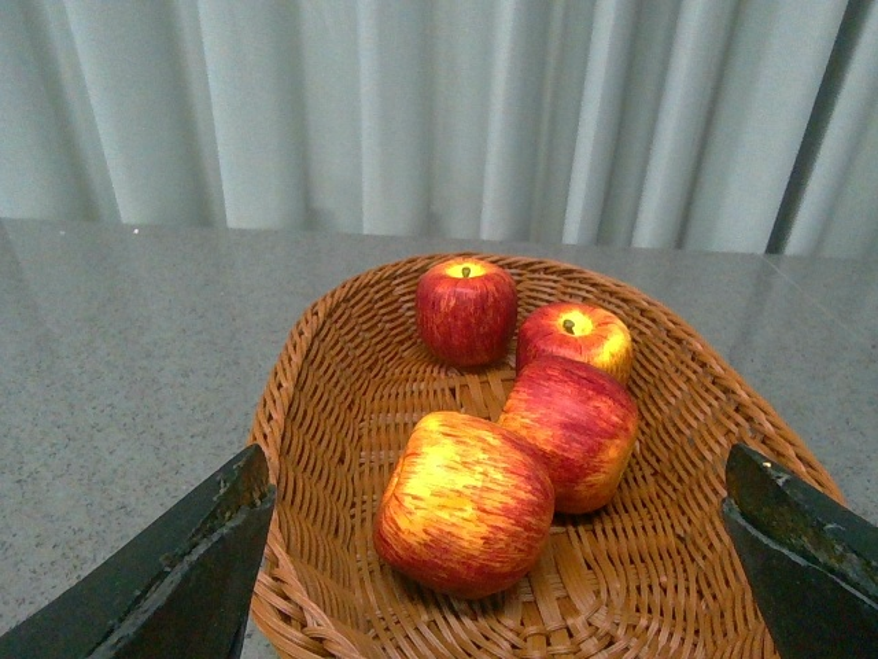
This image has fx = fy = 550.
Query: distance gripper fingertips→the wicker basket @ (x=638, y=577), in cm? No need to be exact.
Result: Estimated at 18cm.
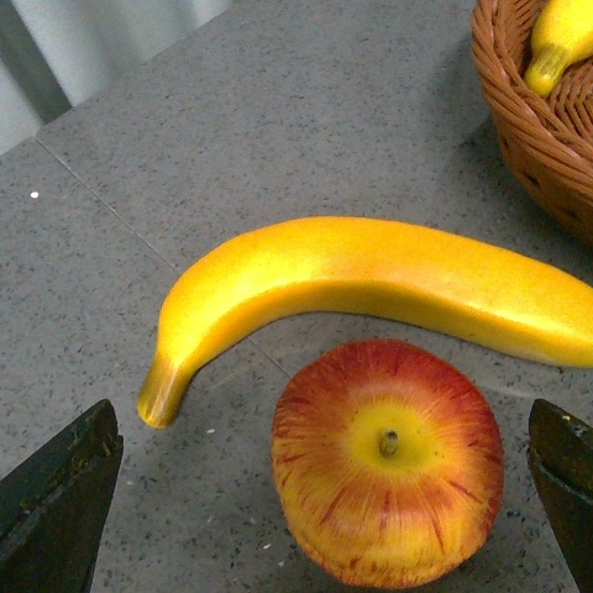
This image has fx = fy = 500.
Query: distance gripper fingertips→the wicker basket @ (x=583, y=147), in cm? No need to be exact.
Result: Estimated at 15cm.
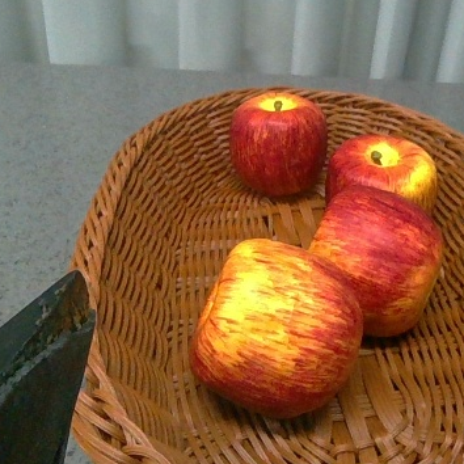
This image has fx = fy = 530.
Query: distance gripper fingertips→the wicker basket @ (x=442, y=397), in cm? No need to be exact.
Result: Estimated at 18cm.
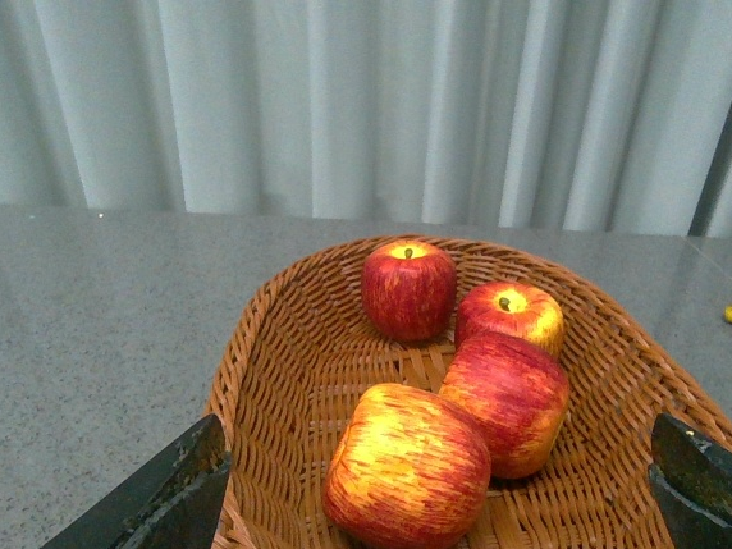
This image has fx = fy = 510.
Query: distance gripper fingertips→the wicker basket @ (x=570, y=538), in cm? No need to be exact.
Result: Estimated at 18cm.
